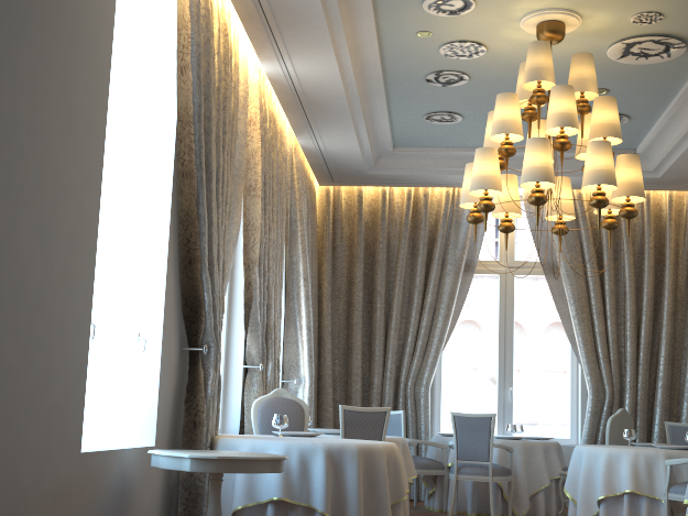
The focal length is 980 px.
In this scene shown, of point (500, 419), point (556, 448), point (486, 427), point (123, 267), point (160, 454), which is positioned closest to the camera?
point (160, 454)

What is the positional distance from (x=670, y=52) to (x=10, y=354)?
662 centimetres

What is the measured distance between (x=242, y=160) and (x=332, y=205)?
4.99m

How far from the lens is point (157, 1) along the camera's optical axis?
6.85 m

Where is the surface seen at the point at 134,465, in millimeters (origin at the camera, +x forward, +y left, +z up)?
(5912, 1276, -1269)

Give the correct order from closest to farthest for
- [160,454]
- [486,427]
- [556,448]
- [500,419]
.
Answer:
[160,454] → [486,427] → [556,448] → [500,419]

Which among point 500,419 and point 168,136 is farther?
point 500,419

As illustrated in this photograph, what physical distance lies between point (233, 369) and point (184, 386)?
219 centimetres

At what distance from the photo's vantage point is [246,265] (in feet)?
29.8

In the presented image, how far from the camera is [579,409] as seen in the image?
12.6 meters

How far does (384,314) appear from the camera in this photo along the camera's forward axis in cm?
1272

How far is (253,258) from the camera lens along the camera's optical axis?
29.6ft

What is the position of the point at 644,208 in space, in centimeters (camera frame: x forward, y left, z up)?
(1271, -388, 64)

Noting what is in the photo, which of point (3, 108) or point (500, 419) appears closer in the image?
point (3, 108)

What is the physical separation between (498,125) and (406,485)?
285 cm

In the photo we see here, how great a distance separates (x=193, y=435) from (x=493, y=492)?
4.94m

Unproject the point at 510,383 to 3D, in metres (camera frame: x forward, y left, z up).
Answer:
(12.88, -2.18, -1.65)

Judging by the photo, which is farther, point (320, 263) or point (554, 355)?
point (554, 355)

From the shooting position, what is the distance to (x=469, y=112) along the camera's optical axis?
1062 centimetres

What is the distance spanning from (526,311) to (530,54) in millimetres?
12108

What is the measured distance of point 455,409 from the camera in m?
19.2

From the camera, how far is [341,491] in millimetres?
6598

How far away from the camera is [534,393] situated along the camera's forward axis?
19137mm
